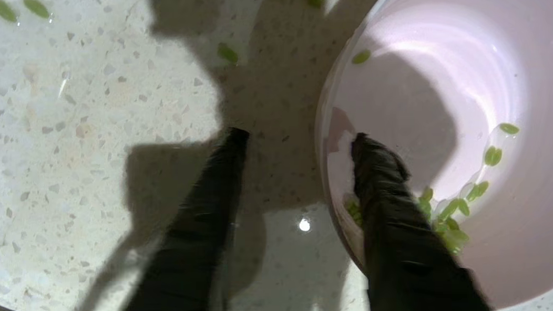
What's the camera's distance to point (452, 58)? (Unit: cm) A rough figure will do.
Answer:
16 cm.
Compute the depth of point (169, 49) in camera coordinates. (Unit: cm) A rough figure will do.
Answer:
14 cm.
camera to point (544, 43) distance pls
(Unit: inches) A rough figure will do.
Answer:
6 in.
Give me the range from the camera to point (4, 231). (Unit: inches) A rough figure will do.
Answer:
5 in.
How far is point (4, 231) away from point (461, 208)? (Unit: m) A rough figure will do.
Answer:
0.21 m.
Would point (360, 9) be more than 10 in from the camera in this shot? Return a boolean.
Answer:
False
